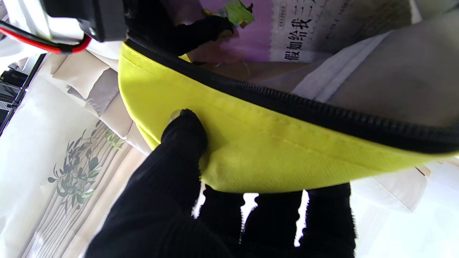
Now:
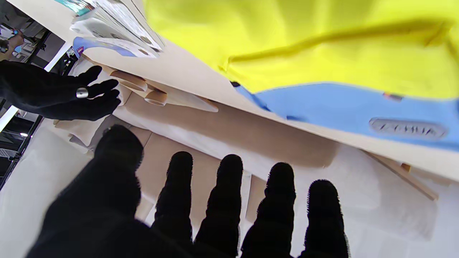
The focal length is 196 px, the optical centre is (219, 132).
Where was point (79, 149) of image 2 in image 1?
[77, 101]
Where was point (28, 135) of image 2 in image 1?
[24, 85]
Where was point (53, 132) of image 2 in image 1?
[51, 82]
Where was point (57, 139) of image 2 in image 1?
[55, 89]
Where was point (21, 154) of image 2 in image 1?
[19, 103]
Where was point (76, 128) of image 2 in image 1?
[74, 80]
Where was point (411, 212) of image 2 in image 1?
[400, 185]
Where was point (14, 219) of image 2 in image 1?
[14, 164]
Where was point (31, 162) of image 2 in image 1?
[29, 111]
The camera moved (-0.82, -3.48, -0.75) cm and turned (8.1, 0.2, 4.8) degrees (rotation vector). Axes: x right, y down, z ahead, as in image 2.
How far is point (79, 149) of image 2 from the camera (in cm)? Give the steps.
Same point in image 1: (77, 101)
Lens distortion: small
Corrected for the turn = (77, 101) rotated by (-8.1, -0.2, -4.8) degrees = (76, 141)
Shift in y = 141 - 149 = -8 px, too small to triangulate
Depth by eye ≈ 82.9 cm
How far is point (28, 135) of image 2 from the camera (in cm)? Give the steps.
Same point in image 1: (24, 85)
Lens distortion: small
Corrected for the turn = (24, 85) rotated by (-8.1, -0.2, -4.8) degrees = (24, 129)
Shift in y = 129 - 135 = -6 px, too small to triangulate
Depth by eye ≈ 87.0 cm
